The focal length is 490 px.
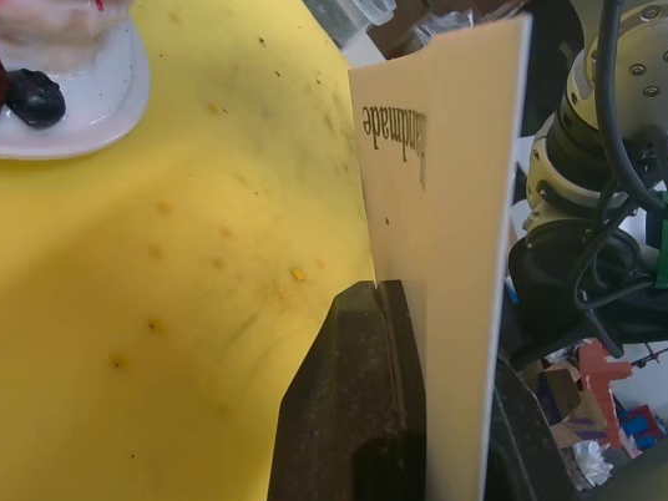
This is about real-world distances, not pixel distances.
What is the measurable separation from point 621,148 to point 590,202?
3.13 inches

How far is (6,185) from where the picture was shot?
122 mm

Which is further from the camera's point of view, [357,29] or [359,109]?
[357,29]

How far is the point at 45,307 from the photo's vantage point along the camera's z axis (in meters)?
0.11

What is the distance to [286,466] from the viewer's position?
0.188ft

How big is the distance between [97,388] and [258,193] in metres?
0.11

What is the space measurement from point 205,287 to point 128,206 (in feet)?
0.11

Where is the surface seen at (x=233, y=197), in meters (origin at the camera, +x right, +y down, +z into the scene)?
(-0.039, -0.021, 0.192)

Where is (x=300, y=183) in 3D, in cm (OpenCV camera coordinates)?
(-1.6, -3.3, 23.9)

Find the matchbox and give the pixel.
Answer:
(448, 248)

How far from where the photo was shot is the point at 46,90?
0.408 ft

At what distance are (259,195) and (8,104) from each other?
0.329 feet

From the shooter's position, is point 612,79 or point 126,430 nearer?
point 126,430

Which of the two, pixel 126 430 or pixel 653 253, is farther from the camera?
pixel 653 253

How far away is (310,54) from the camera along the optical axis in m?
0.35

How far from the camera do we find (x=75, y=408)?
0.10m

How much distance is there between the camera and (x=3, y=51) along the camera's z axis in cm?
11.9

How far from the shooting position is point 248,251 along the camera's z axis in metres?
0.18
